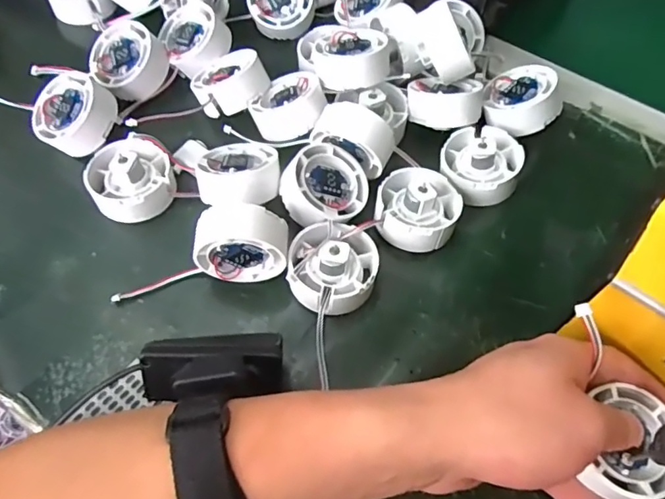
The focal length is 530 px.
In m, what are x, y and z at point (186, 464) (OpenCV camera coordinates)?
(-0.058, 0.086, 0.211)

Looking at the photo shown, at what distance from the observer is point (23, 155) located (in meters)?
0.379

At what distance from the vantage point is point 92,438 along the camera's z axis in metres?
0.225

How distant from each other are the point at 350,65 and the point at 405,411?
244 mm

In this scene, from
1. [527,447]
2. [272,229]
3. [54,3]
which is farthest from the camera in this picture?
[54,3]

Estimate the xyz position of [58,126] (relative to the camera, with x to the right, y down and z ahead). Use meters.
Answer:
(-0.190, -0.085, 0.366)

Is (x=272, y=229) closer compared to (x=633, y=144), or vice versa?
(x=272, y=229)

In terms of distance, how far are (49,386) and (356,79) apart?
0.272m

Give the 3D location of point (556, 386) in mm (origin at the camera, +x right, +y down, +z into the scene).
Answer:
(93, 57, 219)

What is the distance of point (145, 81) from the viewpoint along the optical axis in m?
0.394

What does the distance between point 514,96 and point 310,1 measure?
0.186 meters

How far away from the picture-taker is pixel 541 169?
38.5 centimetres

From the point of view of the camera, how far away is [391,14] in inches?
15.99

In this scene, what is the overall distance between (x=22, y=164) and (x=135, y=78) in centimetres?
10.2

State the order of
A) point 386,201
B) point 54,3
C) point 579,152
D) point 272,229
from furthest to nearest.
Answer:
1. point 54,3
2. point 579,152
3. point 386,201
4. point 272,229

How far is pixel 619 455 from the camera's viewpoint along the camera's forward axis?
0.254 metres

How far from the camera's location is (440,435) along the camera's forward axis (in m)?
0.213

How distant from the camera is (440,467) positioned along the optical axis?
0.718ft

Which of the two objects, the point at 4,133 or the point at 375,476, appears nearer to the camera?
the point at 375,476

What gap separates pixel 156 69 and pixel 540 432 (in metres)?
0.351

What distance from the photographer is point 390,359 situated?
0.303m

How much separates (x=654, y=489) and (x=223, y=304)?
0.805 ft
